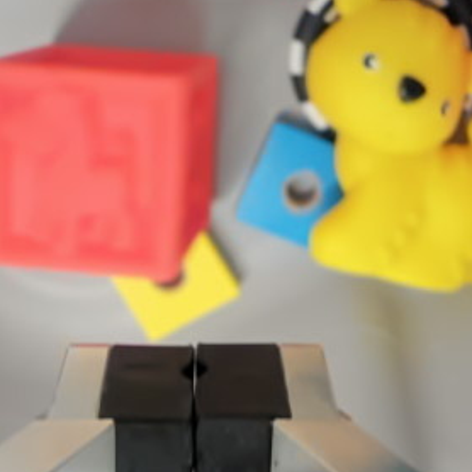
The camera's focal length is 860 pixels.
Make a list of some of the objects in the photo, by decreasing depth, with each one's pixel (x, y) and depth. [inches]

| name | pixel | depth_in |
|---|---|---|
| yellow square block | [207, 284] | 11.3 |
| blue square block | [292, 184] | 11.0 |

